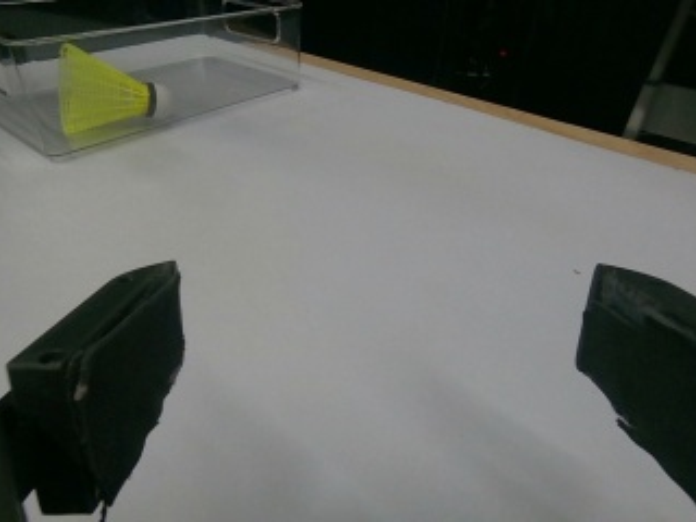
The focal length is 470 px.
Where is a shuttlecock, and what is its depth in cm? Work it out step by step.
Pixel: (94, 92)
Endpoints: (59, 89), (164, 89)
Span in pixels = 164 - 59 = 105 px
Physical span ~ 7.6 cm
Depth = focal length * physical span / span in pixels = 470 * 7.6 / 105 = 34.0 cm
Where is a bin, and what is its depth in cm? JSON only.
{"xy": [231, 44], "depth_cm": 39.2}
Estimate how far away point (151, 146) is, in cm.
35.1
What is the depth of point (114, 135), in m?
0.352
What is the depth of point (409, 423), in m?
0.169
